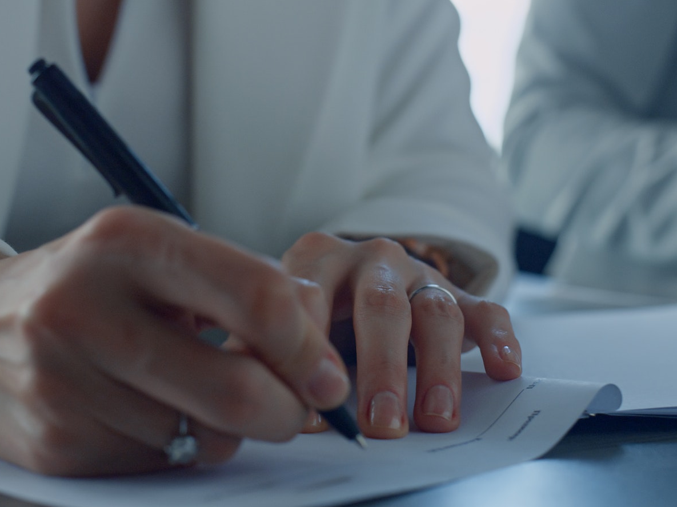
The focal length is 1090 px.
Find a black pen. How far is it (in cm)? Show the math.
Location: (124, 172)
Endpoints: (32, 65), (364, 446)
Span in pixels = sqrt((364 - 32)**2 + (446 - 65)**2) = 505 px
True span ~ 13.2 cm
Distance = focal length * true span / span in pixels = 1090 * 13.2 / 505 = 28.5 cm
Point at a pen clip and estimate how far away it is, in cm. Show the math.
Location: (67, 134)
Endpoints: (33, 91), (120, 194)
Span in pixels = sqrt((120 - 33)**2 + (194 - 91)**2) = 135 px
True span ~ 3.6 cm
Distance = focal length * true span / span in pixels = 1090 * 3.6 / 135 = 29.1 cm
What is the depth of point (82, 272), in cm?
21.4
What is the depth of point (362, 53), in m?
0.49
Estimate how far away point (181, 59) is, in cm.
49.3
